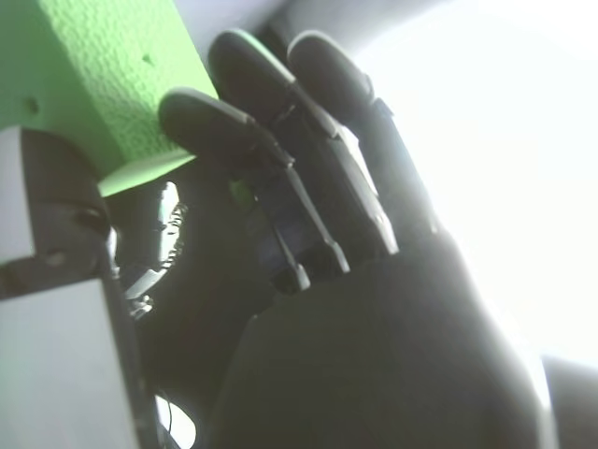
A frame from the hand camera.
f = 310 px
is the camera less than 80 cm away from pixel [498, 29]
(Y/N) Y
Roughly how far is pixel [498, 29] from pixel [436, 49] in the actual scene? [cm] 7.0 cm
Please compare pixel [466, 65] and pixel [297, 14] and say which is nearer to the camera. pixel [466, 65]
Quick one: depth of pixel [436, 49]? [cm] 39.3 cm
What's the distance from my viewpoint to pixel [414, 71]? [cm] 42.1 cm
How far off is pixel [414, 48] from whoever took this picture? [cm] 40.5 cm
Checking: how far is pixel [297, 14] from pixel [414, 48]? [cm] 18.3 cm
Quick one: depth of pixel [495, 71]? [cm] 37.4 cm
